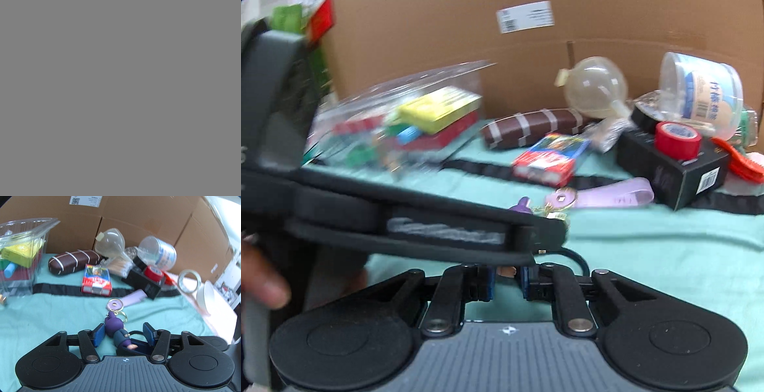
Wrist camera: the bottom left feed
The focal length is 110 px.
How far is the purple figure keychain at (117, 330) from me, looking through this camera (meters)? About 0.142 meters
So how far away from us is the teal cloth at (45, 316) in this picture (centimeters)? About 13.8 centimeters
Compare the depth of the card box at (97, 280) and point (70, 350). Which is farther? The card box at (97, 280)
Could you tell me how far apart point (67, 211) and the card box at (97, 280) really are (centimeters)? About 20.7 centimeters
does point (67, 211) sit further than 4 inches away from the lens Yes
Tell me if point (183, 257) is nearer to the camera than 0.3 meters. No
